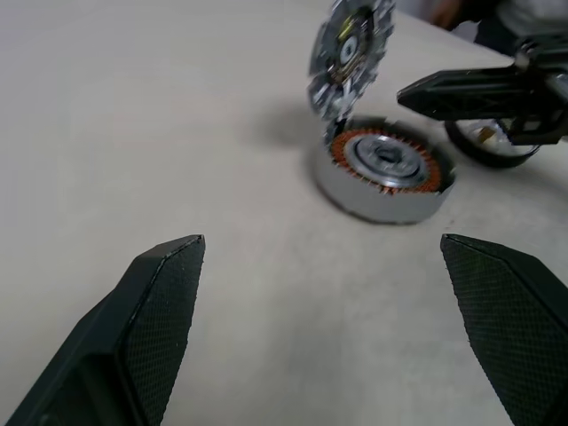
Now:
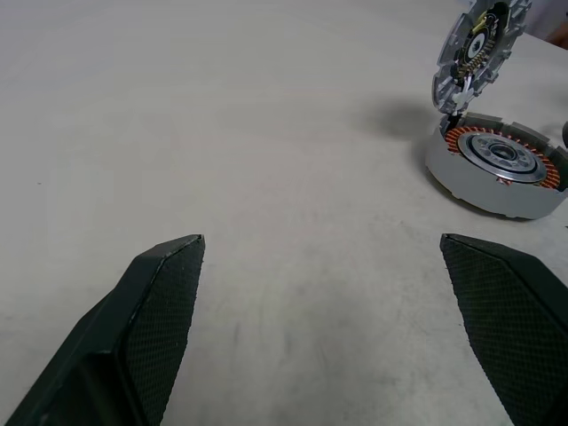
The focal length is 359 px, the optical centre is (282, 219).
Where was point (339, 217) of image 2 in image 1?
[224, 255]
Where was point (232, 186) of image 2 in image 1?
[95, 238]
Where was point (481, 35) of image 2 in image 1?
[351, 39]
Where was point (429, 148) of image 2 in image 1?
[317, 159]
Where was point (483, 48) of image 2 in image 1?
[356, 50]
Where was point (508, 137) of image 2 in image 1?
[393, 136]
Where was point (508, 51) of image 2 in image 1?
[383, 50]
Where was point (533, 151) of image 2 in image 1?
[417, 148]
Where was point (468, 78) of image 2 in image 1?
[346, 82]
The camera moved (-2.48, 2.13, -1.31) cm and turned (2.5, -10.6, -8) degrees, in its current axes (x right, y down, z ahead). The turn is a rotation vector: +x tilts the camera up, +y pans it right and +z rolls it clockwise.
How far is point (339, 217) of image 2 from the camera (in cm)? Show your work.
In image 1: (224, 255)
Lens distortion: small
With the camera's turn undone = (224, 255) rotated by (-2.5, 10.6, 8) degrees = (285, 267)
Shift in x = 285 - 339 = -54 px
Pixels from centre = 285 - 282 = 3 px
Depth = (focal length * move right - pixels from centre * move ahead) / shift = (359 * (-2.48) - 3 * (-1.31)) / (-54) = (-890.32 - (-3.93)) / (-54) = -886.39 / (-54) = 16.4 cm
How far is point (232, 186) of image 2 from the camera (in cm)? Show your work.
In image 1: (95, 238)
Lens distortion: small
With the camera's turn undone = (95, 238) rotated by (-2.5, 10.6, 8) degrees = (171, 232)
Shift in x = 171 - 232 = -61 px
Pixels from centre = 171 - 282 = -111 px
Depth = (focal length * move right - pixels from centre * move ahead) / shift = (359 * (-2.48) - (-111) * (-1.31)) / (-61) = (-890.32 - 145.41) / (-61) = -1035.73 / (-61) = 17.0 cm
